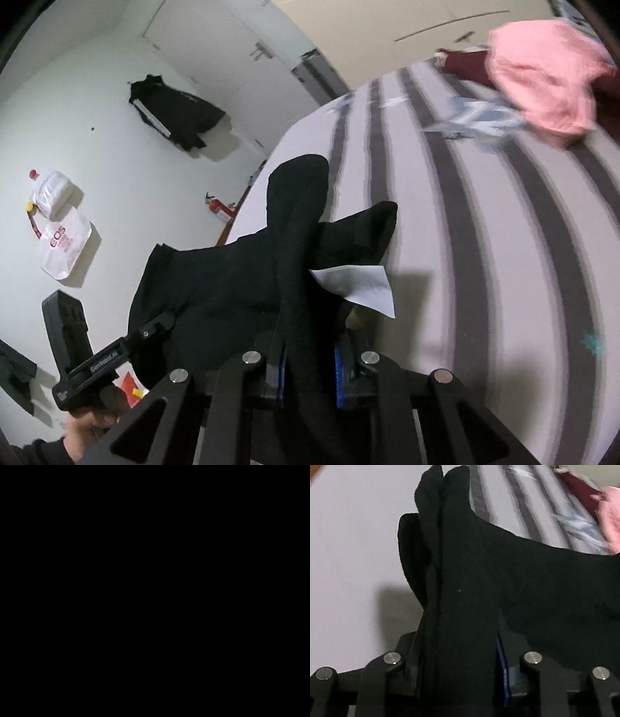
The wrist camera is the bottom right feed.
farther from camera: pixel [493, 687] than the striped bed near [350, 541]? No
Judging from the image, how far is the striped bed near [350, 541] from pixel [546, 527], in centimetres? ~38.0 cm
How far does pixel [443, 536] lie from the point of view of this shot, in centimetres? ~11.1 cm
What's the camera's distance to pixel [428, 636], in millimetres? ~93 mm
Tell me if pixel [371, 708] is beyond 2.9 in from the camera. No
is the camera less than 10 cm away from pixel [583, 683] Yes
